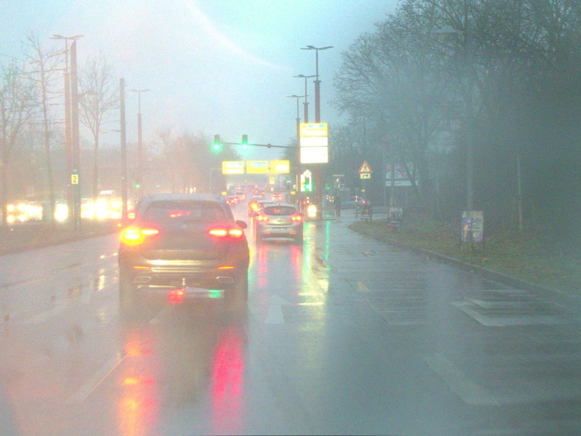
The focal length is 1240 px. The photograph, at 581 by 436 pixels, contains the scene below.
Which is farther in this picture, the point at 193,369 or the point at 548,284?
the point at 548,284

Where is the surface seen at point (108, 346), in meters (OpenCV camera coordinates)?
(-2.44, 1.70, 16.67)

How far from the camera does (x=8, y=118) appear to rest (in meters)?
39.7

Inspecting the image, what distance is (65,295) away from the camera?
54.7 feet

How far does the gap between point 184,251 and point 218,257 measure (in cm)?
47

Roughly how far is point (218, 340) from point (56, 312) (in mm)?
2198

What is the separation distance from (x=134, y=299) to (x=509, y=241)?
2270 cm

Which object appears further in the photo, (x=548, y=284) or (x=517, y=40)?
(x=517, y=40)

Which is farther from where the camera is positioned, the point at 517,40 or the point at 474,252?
the point at 517,40

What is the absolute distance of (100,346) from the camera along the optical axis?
16691mm

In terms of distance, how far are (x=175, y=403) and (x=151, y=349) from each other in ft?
2.61

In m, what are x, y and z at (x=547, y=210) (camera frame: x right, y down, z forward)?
(9.12, -0.26, 44.16)

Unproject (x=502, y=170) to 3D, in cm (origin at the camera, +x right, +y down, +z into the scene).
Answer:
(857, -189, 5037)

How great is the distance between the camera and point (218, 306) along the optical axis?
55.5 ft

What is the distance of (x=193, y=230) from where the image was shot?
16.9m

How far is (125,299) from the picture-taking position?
55.4ft

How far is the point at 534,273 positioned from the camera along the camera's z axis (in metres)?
24.7

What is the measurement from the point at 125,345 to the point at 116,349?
0.43 feet

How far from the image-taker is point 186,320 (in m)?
16.9

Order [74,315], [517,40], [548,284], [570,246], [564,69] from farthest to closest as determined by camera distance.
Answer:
[564,69]
[517,40]
[570,246]
[548,284]
[74,315]

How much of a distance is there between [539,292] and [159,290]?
7.47m

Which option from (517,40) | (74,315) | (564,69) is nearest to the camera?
(74,315)

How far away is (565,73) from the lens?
1756 inches
